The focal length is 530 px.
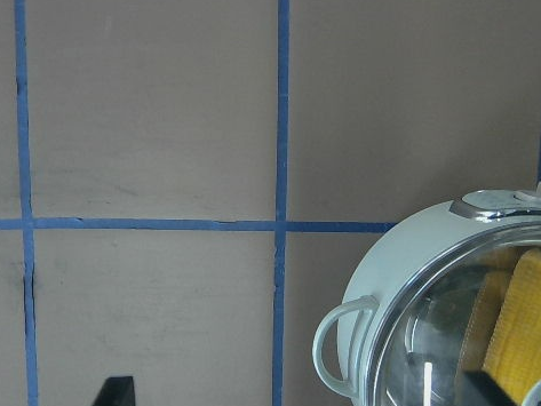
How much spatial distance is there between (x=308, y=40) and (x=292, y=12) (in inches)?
1.14

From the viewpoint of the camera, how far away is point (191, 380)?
51.5 centimetres

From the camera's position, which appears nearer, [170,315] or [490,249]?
[490,249]

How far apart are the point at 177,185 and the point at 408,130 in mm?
219

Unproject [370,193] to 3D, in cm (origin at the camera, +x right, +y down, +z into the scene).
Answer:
(9.2, -0.9, 49.5)

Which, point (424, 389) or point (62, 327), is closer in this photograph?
point (424, 389)

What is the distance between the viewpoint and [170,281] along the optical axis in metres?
0.50

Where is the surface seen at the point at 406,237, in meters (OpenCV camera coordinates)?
(0.108, 0.027, 0.424)

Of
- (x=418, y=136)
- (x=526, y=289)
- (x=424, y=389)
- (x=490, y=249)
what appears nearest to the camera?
(x=490, y=249)

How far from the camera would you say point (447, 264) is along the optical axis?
0.37 m

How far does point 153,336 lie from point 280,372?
0.13 meters

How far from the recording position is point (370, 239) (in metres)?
0.50

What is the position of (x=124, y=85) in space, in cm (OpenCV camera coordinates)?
(-13.4, -10.8, 47.9)

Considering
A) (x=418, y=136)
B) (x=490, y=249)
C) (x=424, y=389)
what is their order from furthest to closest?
(x=418, y=136) > (x=424, y=389) > (x=490, y=249)

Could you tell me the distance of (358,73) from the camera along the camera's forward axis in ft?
1.58

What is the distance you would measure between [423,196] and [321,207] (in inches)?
3.72

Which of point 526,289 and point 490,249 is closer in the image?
point 490,249

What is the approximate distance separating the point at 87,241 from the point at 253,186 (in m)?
0.17

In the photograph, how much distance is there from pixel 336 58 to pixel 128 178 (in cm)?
22.1

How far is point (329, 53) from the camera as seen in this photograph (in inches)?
18.83

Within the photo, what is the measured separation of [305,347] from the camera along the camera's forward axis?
0.51 meters

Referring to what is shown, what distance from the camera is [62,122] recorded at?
1.585ft

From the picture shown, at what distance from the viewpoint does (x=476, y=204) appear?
0.41 metres
